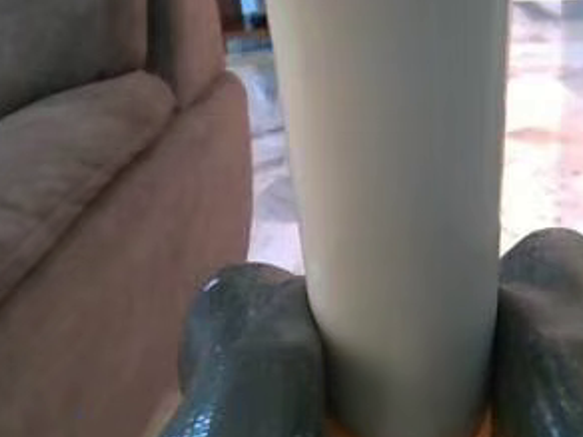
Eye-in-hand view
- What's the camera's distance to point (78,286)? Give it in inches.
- Point (78,286) sits about 34.7 in away.
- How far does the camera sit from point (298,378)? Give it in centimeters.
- Somewhere near 7.4 cm.
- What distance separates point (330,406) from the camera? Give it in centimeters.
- Around 8.9 cm.
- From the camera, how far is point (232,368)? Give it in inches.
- 2.9 in, roughly.
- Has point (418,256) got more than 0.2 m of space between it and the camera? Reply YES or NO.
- NO
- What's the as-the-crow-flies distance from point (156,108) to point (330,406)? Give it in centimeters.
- Approximately 99.5 cm.
